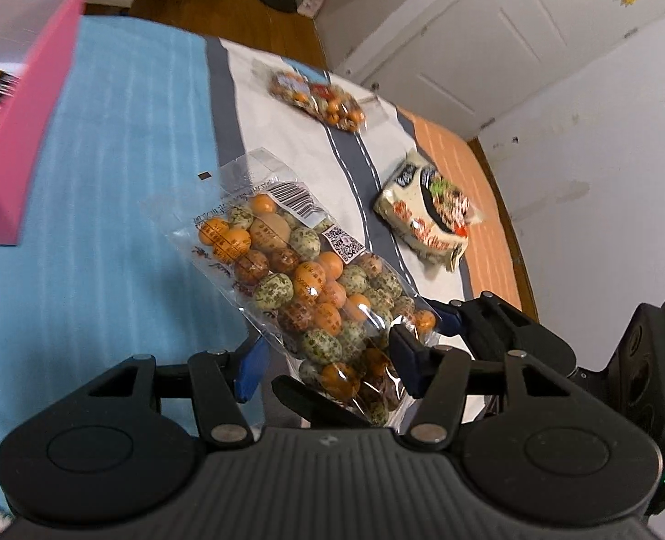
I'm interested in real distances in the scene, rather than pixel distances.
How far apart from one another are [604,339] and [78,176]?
1868 millimetres

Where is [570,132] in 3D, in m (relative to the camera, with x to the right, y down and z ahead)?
(1.238, -0.695, 1.335)

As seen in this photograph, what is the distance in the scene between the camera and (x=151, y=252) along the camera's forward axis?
244 mm

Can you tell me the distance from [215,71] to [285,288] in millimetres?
335

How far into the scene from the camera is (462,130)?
1.729 m

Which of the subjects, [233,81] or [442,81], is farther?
[442,81]

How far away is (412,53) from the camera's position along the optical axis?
117.5 centimetres

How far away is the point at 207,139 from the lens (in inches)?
12.26

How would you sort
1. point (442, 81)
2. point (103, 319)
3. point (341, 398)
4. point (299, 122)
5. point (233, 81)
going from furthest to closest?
point (442, 81)
point (299, 122)
point (233, 81)
point (103, 319)
point (341, 398)

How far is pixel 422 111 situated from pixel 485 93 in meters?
0.356

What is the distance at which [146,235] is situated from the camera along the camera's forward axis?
246 mm

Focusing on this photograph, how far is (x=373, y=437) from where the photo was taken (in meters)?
0.061

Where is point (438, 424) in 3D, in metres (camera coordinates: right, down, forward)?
(0.022, 0.032, 0.063)

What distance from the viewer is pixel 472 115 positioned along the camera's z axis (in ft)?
5.274

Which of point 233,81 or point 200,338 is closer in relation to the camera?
point 200,338

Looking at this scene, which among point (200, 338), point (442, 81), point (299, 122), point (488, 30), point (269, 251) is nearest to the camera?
point (269, 251)

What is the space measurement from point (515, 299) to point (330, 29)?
1400 millimetres

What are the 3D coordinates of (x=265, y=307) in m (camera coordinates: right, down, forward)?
(-0.029, 0.016, 0.146)

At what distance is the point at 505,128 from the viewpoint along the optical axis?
5.397 feet

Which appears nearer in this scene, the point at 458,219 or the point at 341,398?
the point at 341,398

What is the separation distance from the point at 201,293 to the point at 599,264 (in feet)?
5.605

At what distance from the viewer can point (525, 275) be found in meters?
1.601

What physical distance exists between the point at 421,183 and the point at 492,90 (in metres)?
1.439
